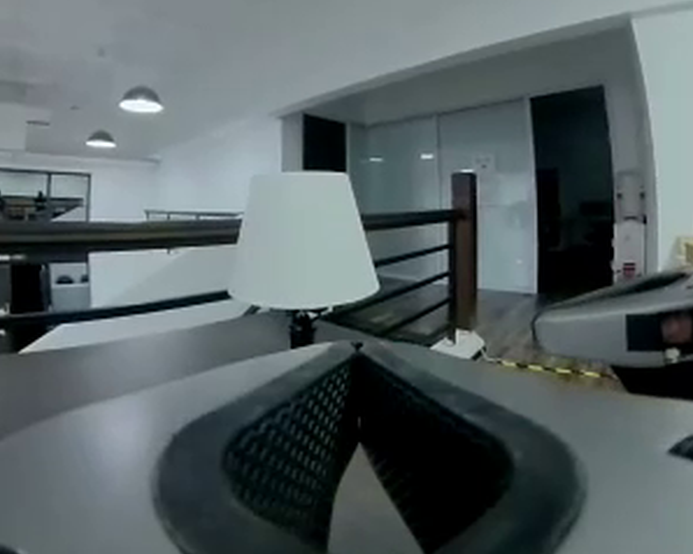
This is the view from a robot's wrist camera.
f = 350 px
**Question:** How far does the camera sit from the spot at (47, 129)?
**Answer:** 4.68 m.

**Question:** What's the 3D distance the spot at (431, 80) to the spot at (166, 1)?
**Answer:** 3.45 m.

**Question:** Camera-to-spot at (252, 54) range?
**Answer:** 3.55 m.

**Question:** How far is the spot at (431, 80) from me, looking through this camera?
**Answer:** 3.93 m.

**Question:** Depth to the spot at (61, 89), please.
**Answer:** 4.32 m.

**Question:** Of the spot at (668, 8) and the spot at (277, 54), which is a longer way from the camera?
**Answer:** The spot at (277, 54).

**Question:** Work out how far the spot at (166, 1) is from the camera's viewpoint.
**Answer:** 2.93 m.

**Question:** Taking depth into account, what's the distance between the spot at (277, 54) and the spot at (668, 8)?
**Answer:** 3.55 m.

